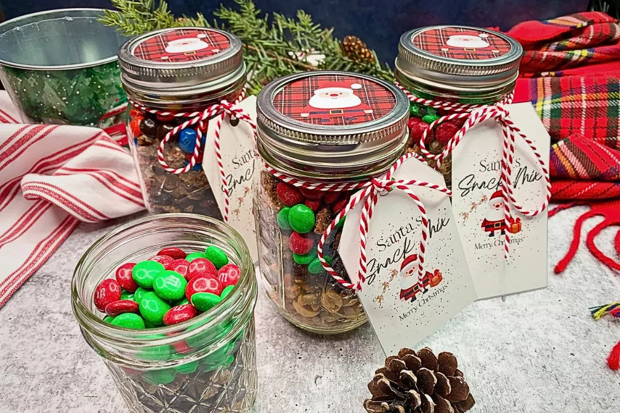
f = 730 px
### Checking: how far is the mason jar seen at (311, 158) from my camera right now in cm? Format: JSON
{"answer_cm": 31.2}

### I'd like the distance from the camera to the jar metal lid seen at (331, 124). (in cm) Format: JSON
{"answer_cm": 31.5}

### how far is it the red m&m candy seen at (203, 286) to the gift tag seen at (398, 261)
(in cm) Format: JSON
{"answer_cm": 9.3}

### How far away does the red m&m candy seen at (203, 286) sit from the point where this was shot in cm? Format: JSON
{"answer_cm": 30.9}

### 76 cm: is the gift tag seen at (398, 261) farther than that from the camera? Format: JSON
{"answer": false}

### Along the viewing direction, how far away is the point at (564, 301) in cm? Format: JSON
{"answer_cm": 39.6}

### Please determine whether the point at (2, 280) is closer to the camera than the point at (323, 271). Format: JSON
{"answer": false}

